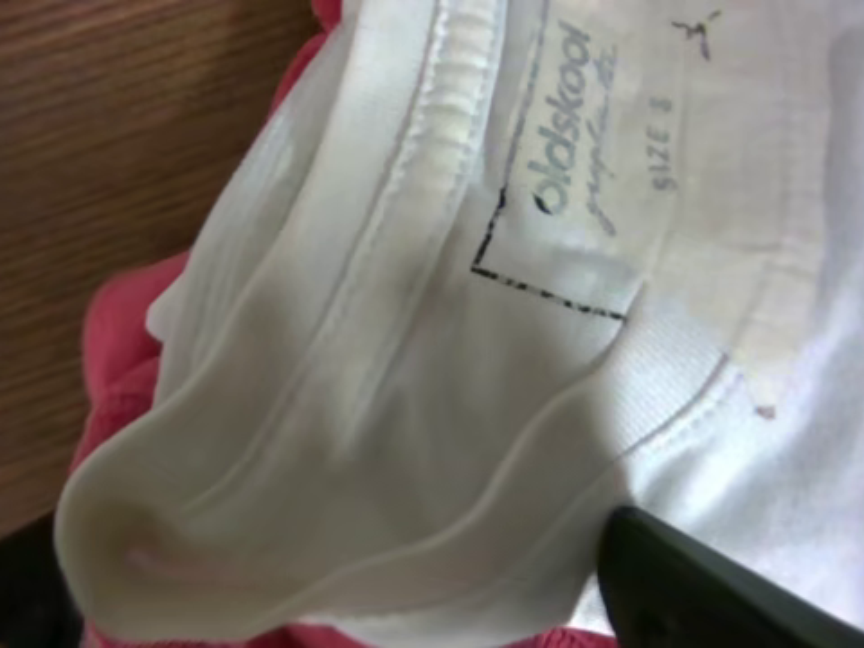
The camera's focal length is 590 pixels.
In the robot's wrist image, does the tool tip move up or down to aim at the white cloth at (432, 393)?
It has to go up to point at the white cloth.
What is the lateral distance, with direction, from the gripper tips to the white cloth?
About 12 mm to the right, I think.
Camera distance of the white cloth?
Close to 81 mm.
